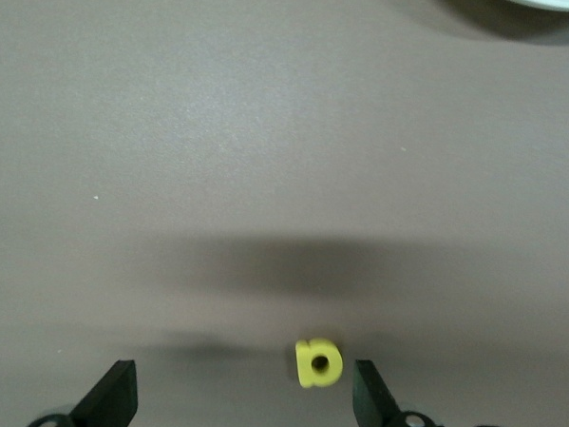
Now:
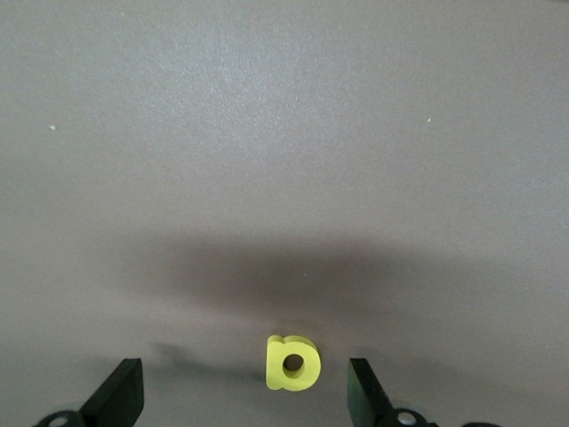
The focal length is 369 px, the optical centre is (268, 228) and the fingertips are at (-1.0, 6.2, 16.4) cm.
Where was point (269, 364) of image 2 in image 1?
[299, 366]
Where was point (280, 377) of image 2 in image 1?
[310, 375]
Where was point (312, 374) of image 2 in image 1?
[337, 370]
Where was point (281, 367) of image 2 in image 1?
[310, 367]
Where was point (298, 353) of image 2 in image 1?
[323, 355]
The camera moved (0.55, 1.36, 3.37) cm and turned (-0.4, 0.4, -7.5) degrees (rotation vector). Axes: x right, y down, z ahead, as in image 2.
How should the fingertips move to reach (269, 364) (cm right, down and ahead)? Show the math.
Match in image 1: (299, 366)
Lens distortion: small
Corrected for the turn = (299, 366) rotated by (0.4, -0.4, 7.5) degrees = (278, 366)
Disparity in x = 278 − 269 = 9 px, too small to triangulate
Depth ≈ 16.7 cm
Right of the camera = (x − centre x) × depth / focal length = (269 − 268) × 16.7 / 369 = 0.0 cm
Down from the camera = (y − centre y) × depth / focal length = (364 − 228) × 16.7 / 369 = 6.2 cm
Offset = (right, down, depth) − fingertips = (0.0, 6.2, 16.7) − (-1.0, 6.2, 16.4) = (1.0, 0.0, 0.3) cm
If I closed now, would that point be between the fingertips? yes
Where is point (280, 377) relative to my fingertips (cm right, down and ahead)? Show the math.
Match in image 1: (310, 375)
Lens distortion: small
Corrected for the turn = (310, 375) rotated by (0.4, -0.4, 7.5) degrees = (288, 376)
Disparity in x = 288 − 280 = 8 px, too small to triangulate
Depth ≈ 16.8 cm
Right of the camera = (x − centre x) × depth / focal length = (280 − 268) × 16.8 / 369 = 0.5 cm
Down from the camera = (y − centre y) × depth / focal length = (377 − 228) × 16.8 / 369 = 6.8 cm
Offset = (right, down, depth) − fingertips = (0.5, 6.8, 16.8) − (-1.0, 6.2, 16.4) = (1.5, 0.6, 0.4) cm
If I closed now, would that point be between the fingertips? yes
